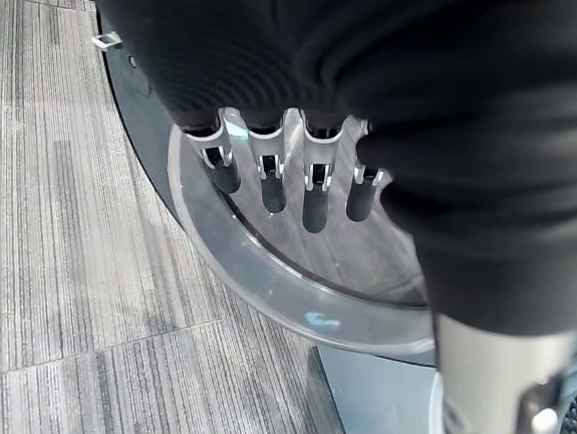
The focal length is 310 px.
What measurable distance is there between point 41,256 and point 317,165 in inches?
18.85

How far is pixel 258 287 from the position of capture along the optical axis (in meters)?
0.22

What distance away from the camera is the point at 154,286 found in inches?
19.74

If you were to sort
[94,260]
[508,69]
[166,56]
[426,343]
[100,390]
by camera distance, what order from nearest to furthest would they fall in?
[508,69] → [166,56] → [426,343] → [100,390] → [94,260]

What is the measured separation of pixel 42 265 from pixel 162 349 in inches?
7.98

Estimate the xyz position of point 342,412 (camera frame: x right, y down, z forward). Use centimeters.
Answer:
(8.8, 32.0, 49.3)

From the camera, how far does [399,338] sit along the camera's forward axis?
0.691ft

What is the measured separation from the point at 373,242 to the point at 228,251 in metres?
0.11

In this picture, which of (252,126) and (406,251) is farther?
(406,251)

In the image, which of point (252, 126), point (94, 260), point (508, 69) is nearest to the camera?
point (508, 69)

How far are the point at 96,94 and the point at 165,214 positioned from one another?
277 millimetres

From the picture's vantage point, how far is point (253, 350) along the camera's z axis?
515 mm

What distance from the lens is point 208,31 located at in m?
0.07

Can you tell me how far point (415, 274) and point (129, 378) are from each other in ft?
1.35

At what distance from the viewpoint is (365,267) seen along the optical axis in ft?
0.76

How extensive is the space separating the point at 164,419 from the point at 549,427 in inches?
18.48

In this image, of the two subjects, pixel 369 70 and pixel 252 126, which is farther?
pixel 252 126

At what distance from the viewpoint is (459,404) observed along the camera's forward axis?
86 mm

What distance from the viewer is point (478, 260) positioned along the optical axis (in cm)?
6.3

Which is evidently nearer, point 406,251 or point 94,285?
point 406,251

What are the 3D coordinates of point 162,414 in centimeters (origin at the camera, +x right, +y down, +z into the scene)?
(-17.2, 26.9, 42.1)

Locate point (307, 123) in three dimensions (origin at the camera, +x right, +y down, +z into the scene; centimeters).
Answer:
(0.8, -3.9, 13.4)

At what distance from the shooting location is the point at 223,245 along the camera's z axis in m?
0.22
